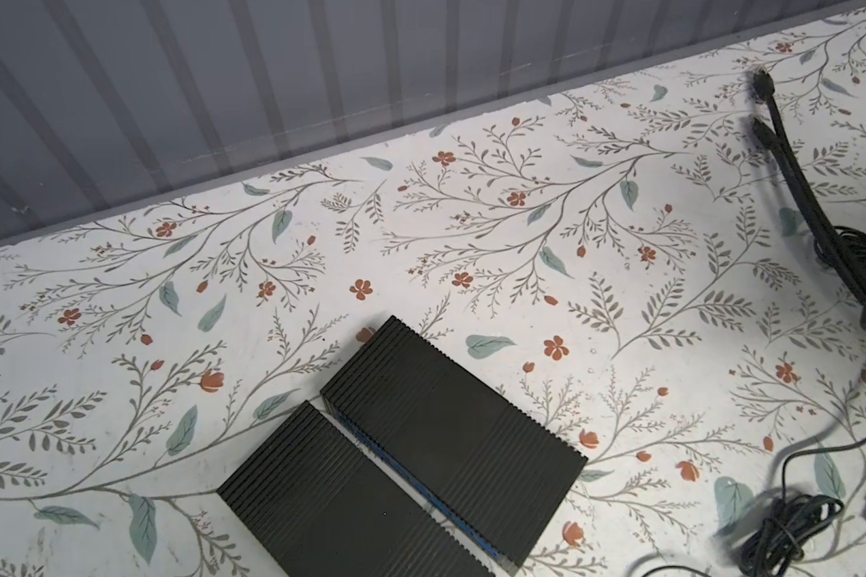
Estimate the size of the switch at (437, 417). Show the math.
Actual span ≈ 13.7 cm
Edge pixels: (359, 349), (551, 517)
Span in pixels = √((551 - 359)² + (517 - 349)²) = 255 px
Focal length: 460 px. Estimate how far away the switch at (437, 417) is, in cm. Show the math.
Distance from the camera = focal length × actual span / span in pixels = 460 × 13.7 / 255 = 24.7 cm
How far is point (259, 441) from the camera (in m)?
0.28
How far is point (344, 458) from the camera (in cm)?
24.8
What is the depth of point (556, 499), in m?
0.23
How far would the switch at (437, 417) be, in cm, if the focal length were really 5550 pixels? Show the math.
Distance from the camera = focal length × actual span / span in pixels = 5550 × 13.7 / 255 = 298.2 cm
